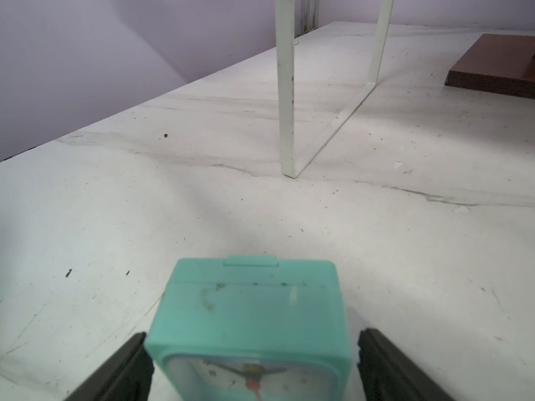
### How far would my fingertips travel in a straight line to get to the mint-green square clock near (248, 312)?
About 29 millimeters from the mint-green square clock near (248, 312).

